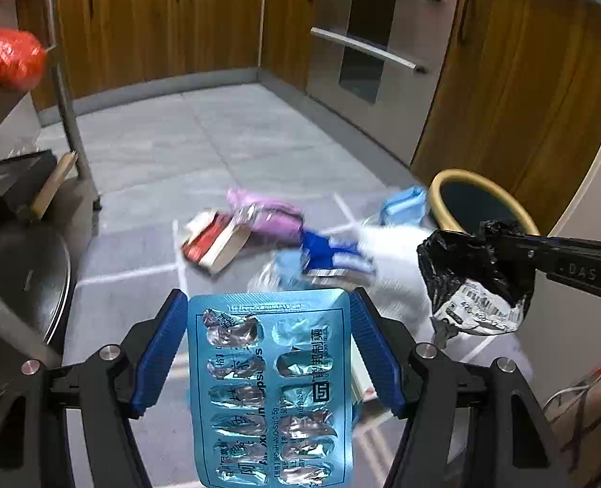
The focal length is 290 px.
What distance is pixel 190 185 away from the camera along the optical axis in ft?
2.579

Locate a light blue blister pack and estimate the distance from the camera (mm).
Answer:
[269, 391], 104 mm

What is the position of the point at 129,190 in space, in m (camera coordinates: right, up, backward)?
(-0.493, 0.152, -0.735)

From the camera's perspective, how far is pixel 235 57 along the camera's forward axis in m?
1.271

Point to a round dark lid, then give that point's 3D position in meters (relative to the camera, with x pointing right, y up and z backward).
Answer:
(17, 282), at (-0.369, -0.061, -0.248)

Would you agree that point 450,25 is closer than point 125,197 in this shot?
Yes

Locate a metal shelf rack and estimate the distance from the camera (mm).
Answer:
[65, 101], 425 mm

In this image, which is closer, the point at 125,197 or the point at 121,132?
the point at 125,197

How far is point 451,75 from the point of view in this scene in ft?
1.838

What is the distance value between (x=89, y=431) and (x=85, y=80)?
4.976 feet

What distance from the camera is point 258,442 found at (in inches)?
3.76

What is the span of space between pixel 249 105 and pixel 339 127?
0.475 metres

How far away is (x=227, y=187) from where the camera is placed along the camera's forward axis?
798 millimetres

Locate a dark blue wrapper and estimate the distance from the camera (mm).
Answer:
(326, 248), 316 mm

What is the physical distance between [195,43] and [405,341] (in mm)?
1517

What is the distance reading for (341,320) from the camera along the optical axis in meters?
0.115

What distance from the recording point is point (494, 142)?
538 mm

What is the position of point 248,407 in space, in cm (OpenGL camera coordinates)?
(-1.8, -6.5, -10.1)

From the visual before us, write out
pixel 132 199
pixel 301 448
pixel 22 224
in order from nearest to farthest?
1. pixel 301 448
2. pixel 22 224
3. pixel 132 199

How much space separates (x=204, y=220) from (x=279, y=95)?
46.82 inches

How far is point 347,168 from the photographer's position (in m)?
0.954
